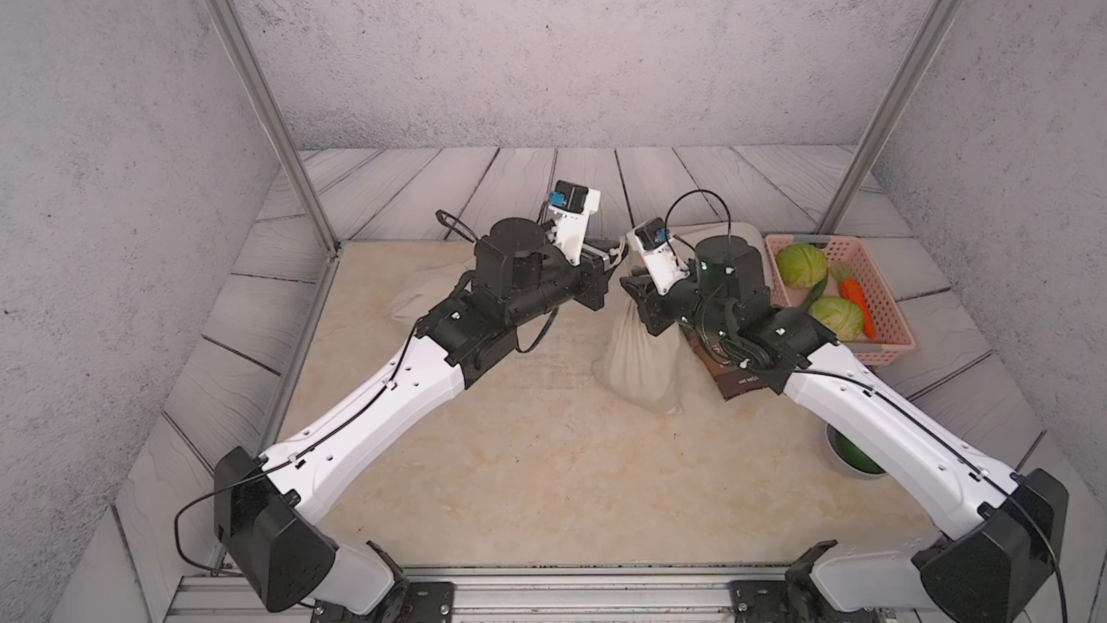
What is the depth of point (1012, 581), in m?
0.39
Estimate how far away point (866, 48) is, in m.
0.93
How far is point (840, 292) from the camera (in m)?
1.12
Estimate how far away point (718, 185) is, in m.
1.16
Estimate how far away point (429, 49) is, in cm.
92.9
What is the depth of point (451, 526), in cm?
83.2
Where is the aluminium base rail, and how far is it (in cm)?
(483, 612), 75.7 cm
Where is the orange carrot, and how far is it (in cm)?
(851, 289), 110.4 cm
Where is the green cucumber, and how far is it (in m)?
(816, 290), 1.117 m
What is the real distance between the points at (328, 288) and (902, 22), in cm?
122.9
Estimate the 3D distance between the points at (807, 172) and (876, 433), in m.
0.81
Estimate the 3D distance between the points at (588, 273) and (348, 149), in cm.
72.0
